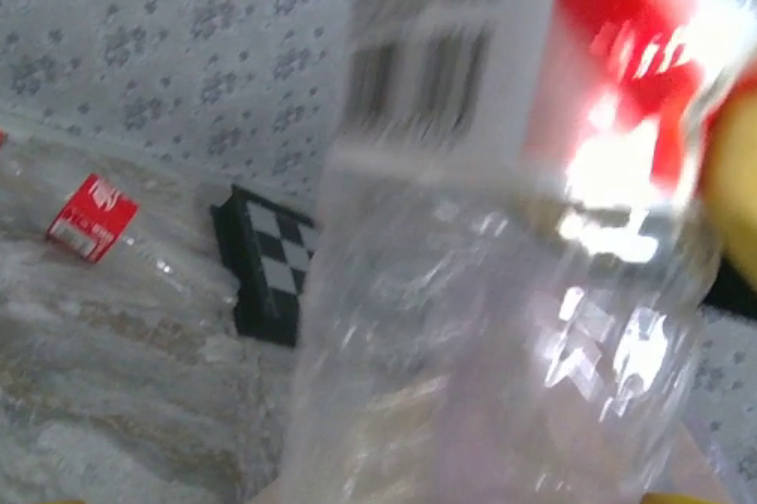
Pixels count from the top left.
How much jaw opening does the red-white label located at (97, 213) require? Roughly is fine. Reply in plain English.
The physical width of the red-white label located at (97, 213) comes out to 5 centimetres.
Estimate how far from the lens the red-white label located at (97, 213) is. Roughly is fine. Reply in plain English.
The z-distance from the camera to the red-white label located at (97, 213) is 47 centimetres.
